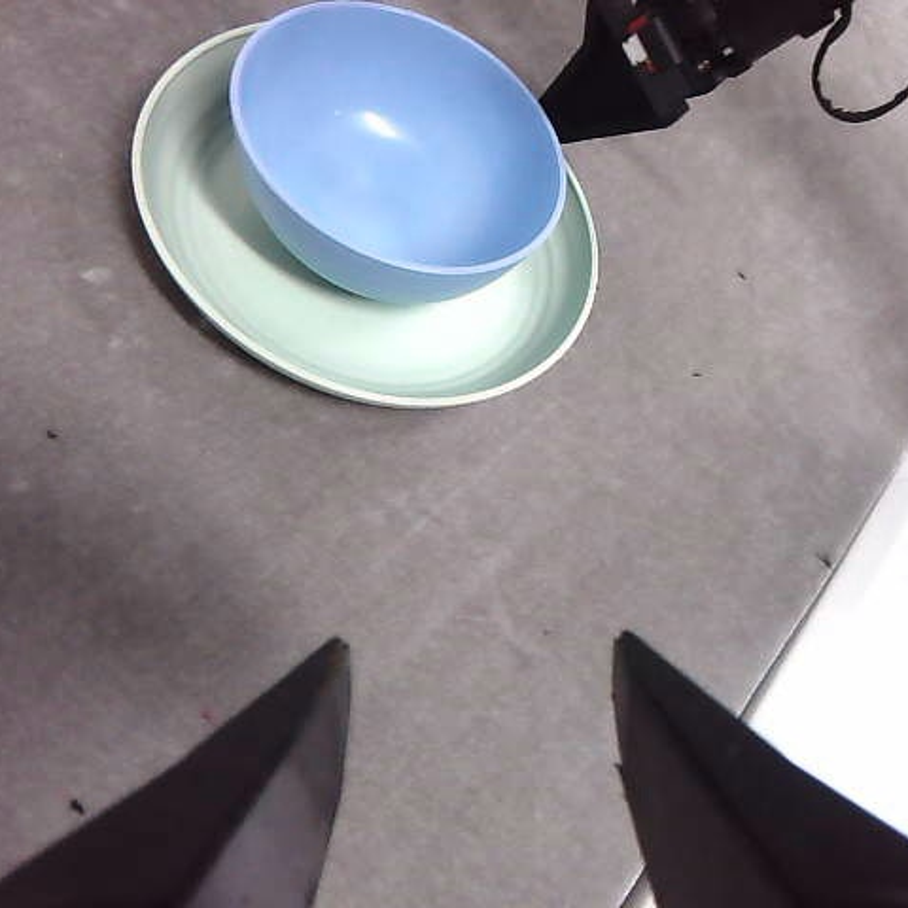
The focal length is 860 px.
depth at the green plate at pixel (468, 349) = 37.8 cm
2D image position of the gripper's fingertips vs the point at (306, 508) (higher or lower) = lower
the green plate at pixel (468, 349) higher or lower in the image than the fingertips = higher
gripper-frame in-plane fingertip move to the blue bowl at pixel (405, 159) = left: 3.8 cm, up: 6.0 cm
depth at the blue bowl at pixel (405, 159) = 40.3 cm
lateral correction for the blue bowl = left
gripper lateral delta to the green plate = left: 0.8 cm
